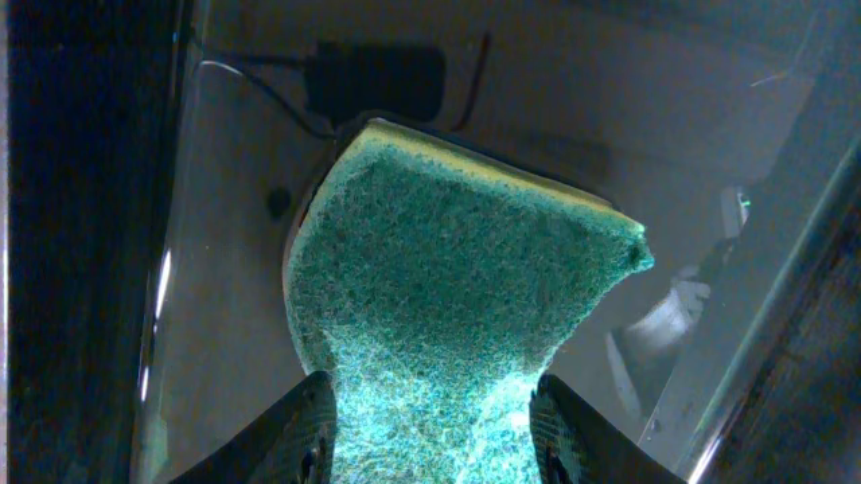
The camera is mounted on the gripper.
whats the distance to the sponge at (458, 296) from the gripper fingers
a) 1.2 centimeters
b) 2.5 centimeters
b

